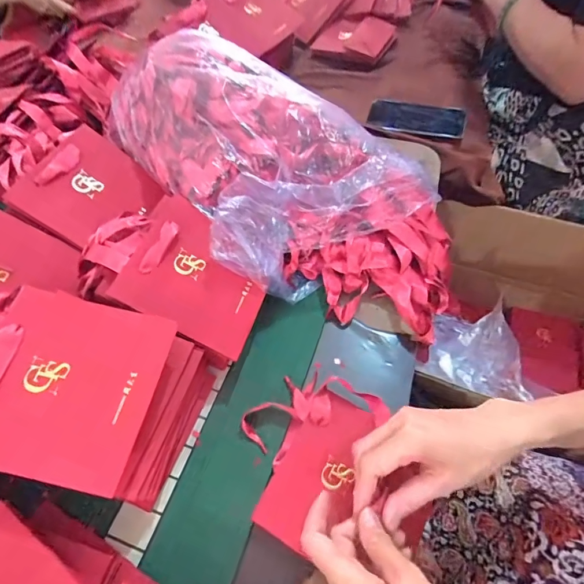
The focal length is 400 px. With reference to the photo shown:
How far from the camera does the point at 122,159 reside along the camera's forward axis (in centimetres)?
50.5

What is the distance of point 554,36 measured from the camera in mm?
631

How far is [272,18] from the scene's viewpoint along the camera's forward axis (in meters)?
0.812

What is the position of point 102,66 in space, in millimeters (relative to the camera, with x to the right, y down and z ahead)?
(-297, -353, 621)

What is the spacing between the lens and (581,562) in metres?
0.377

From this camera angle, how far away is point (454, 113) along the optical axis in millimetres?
661

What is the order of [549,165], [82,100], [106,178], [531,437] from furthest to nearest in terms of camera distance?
[549,165], [82,100], [106,178], [531,437]

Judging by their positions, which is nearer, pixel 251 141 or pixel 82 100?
pixel 251 141

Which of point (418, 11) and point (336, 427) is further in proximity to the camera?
point (418, 11)

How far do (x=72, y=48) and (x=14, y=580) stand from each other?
0.684 meters

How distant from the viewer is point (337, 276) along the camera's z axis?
0.476 metres

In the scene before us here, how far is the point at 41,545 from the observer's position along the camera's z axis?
311mm

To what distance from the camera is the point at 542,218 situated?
0.674 m

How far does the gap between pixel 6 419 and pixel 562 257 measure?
2.792 feet

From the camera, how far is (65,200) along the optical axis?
1.505ft

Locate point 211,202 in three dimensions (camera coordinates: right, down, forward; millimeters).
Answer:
(-91, -101, 447)

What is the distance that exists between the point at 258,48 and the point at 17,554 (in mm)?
848

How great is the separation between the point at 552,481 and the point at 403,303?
25.5cm

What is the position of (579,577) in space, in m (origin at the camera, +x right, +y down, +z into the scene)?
(0.268, 0.267, 0.369)

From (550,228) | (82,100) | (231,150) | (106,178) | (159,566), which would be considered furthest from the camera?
(550,228)

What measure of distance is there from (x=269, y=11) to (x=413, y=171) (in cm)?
57.5

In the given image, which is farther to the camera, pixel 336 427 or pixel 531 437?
pixel 336 427

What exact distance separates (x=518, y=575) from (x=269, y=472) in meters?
0.274
